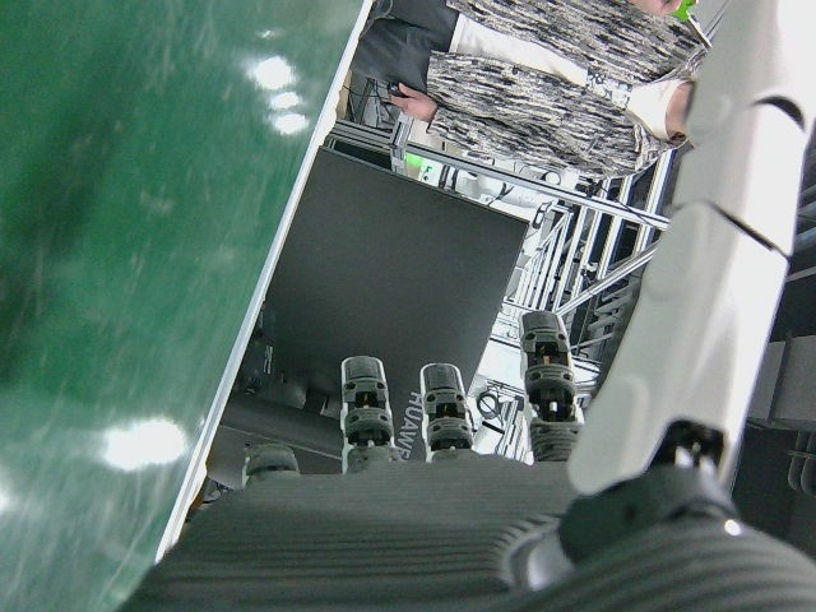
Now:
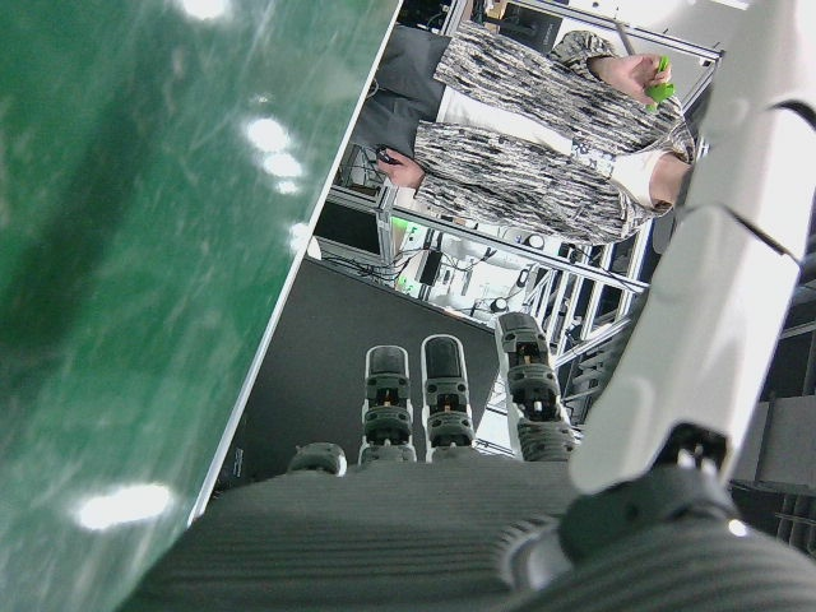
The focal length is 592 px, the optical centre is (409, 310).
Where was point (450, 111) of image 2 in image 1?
[464, 40]
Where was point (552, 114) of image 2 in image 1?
[568, 42]
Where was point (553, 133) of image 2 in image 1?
[568, 62]
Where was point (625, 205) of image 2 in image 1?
[639, 137]
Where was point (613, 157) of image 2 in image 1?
[629, 87]
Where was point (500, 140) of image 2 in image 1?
[514, 71]
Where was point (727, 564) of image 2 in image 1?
on the gripper
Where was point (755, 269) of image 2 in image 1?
moved
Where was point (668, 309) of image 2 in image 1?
on the gripper
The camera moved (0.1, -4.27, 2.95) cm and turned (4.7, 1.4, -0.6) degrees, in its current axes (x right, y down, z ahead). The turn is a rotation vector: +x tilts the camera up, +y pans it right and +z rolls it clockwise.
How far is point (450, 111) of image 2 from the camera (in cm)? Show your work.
In image 1: (464, 40)
Lens distortion: small
With the camera's turn undone = (464, 40) rotated by (-4.7, -1.4, 0.6) degrees = (450, 98)
Parallax in y = 98 − 111 = -13 px
Pixels from centre = 98 − 310 = -212 px
Depth = (focal length × move down − pixels from centre × move ahead) / parallax = (592 × (-4.27) − (-212) × 2.95) / (-13) = (-2527.84 − (-625.4)) / (-13) = -1902.44 / (-13) = 146.3 cm
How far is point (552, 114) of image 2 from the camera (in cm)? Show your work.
In image 1: (568, 42)
Lens distortion: small
With the camera's turn undone = (568, 42) rotated by (-4.7, -1.4, 0.6) degrees = (550, 101)
Parallax in y = 101 − 114 = -13 px
Pixels from centre = 101 − 310 = -209 px
Depth = (focal length × move down − pixels from centre × move ahead) / parallax = (592 × (-4.27) − (-209) × 2.95) / (-13) = (-2527.84 − (-616.55)) / (-13) = -1911.29 / (-13) = 147.0 cm
